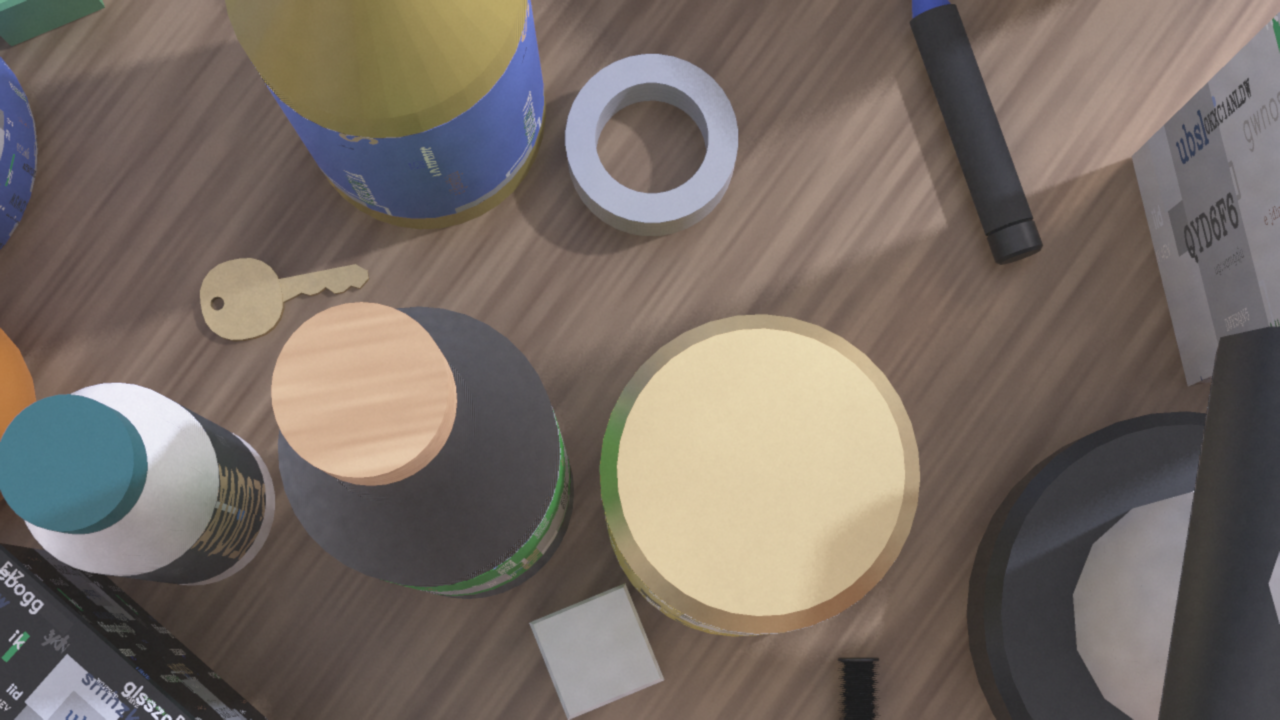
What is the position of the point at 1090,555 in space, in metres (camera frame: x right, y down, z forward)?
(0.119, 0.052, 0.531)

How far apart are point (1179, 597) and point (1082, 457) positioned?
149 mm

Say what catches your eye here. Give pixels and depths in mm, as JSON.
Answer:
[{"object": "cube", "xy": [596, 651], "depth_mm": 537}]

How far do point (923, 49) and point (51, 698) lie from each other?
0.972 ft

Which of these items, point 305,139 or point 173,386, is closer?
point 305,139

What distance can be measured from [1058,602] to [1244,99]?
14.0cm

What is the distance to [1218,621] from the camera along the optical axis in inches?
14.69

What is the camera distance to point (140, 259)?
57.9 cm

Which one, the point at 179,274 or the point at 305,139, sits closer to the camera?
the point at 305,139

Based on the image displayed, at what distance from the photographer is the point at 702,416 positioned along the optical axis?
1.518ft

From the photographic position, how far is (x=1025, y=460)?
572 mm

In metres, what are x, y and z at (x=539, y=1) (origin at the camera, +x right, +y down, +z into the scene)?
(-0.029, -0.105, 0.590)

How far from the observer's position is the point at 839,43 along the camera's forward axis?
58.9cm

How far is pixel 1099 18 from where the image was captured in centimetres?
59.1

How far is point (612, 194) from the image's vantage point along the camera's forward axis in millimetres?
563

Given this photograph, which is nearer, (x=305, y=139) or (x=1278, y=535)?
(x=1278, y=535)

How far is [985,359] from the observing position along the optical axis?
57.6cm

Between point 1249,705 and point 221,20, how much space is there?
362 mm
